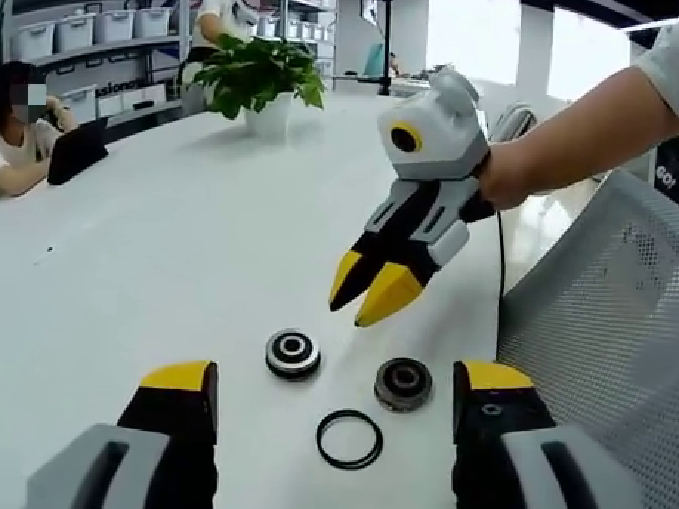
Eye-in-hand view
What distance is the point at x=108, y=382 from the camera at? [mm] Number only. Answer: 201
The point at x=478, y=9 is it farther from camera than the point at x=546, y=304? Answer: yes
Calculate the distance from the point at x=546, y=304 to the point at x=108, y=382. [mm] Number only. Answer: 408
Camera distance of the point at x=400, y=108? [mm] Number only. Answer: 211
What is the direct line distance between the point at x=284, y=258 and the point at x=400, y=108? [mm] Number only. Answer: 219
